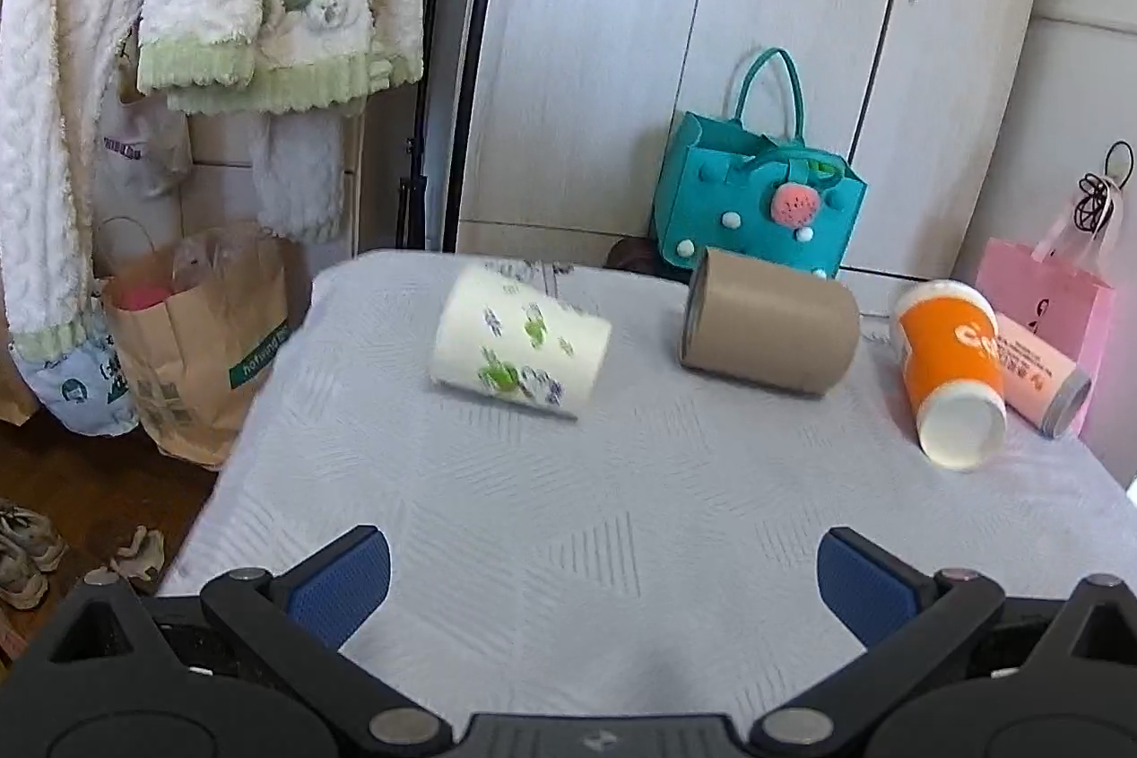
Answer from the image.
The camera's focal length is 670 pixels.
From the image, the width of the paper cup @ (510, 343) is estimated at 7.9 centimeters.
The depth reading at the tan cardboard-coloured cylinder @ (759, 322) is 38.0 centimeters.
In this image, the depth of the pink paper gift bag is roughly 94.1 centimeters.
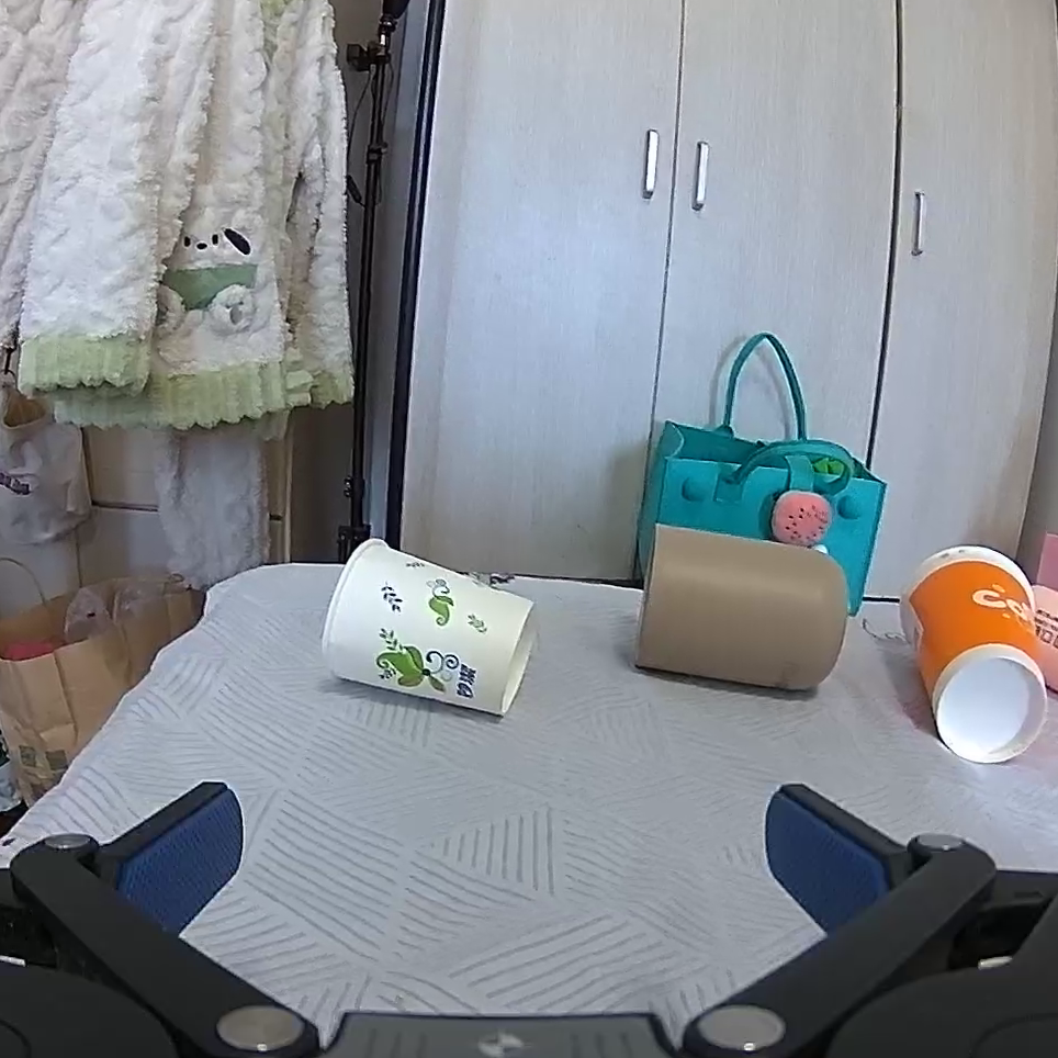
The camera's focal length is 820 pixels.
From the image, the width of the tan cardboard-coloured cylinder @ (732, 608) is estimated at 7.1 centimeters.
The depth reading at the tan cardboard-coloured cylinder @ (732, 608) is 38.2 centimeters.
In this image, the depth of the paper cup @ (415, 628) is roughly 33.5 centimeters.
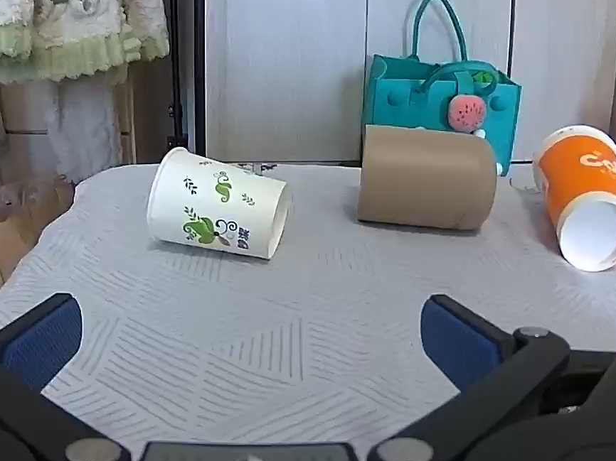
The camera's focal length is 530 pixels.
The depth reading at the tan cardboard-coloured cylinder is 36.6 centimeters.
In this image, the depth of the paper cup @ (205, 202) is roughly 32.8 centimeters.
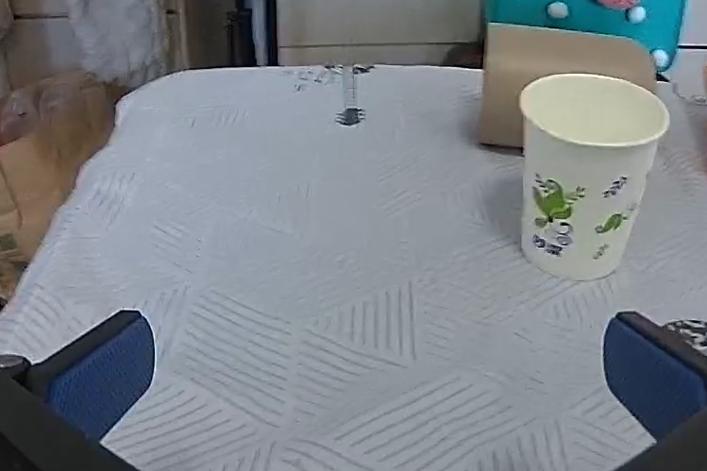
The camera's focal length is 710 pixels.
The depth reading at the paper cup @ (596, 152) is 27.4 centimeters.
